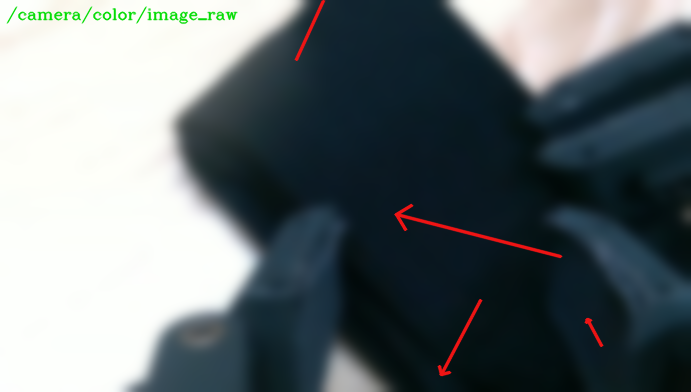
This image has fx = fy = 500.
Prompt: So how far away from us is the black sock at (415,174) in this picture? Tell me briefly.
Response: Roughly 10.3 centimeters.

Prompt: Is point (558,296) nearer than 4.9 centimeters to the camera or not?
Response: no

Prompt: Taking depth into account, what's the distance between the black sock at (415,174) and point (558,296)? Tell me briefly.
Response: 3.7 centimeters or so.

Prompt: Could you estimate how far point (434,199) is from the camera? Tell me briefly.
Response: Looks like 10.1 centimeters.

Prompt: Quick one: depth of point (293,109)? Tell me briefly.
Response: 10.9 centimeters or so.

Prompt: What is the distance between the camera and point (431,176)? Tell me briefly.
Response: Close to 10.3 centimeters.

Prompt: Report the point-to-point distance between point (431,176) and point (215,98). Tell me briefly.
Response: Best guess: 4.9 centimeters.

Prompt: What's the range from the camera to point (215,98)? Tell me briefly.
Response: I'd estimate 11.2 centimeters.

